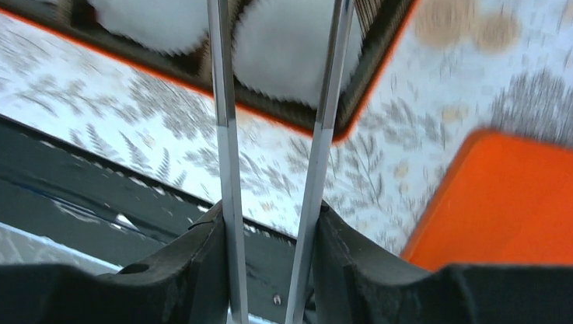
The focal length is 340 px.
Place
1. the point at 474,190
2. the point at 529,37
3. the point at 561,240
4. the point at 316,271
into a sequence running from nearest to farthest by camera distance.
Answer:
the point at 316,271 < the point at 529,37 < the point at 474,190 < the point at 561,240

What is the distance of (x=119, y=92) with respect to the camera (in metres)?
0.287

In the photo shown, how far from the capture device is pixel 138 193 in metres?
0.331

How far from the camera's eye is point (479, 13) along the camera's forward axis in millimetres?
250

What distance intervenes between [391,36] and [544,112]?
162mm

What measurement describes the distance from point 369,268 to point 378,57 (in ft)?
0.603

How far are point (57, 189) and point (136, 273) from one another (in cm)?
33.3

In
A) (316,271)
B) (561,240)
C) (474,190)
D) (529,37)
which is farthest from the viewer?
(561,240)

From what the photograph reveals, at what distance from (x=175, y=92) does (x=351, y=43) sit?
0.492 ft

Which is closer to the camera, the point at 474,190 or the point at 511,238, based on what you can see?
the point at 474,190

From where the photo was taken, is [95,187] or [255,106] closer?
[255,106]

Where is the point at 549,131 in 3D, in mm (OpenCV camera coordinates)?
(221, -25, 288)

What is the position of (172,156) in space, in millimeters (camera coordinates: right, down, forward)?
(-108, -5, 313)

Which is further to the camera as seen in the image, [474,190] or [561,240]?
[561,240]

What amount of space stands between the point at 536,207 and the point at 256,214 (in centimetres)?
26.3

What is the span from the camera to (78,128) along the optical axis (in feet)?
0.995

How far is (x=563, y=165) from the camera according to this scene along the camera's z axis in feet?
0.971

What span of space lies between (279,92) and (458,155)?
0.167m

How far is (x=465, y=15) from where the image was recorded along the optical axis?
251mm

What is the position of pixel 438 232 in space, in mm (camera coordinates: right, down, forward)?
(148, 69, 334)

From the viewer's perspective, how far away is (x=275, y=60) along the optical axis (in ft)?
0.840

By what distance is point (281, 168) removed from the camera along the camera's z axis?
12.34 inches

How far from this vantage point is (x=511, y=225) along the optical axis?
0.327 m
